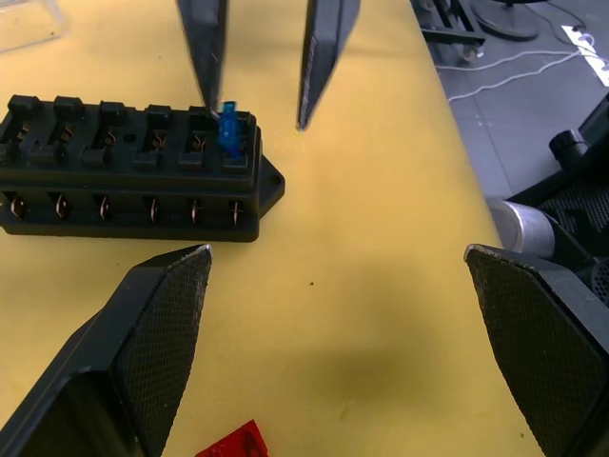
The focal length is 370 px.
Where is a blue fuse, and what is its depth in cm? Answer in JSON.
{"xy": [229, 129], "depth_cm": 12.5}
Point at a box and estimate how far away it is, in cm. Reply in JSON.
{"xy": [133, 168], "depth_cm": 12.2}
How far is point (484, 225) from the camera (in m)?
0.159
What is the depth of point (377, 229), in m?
0.152
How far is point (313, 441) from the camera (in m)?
0.109
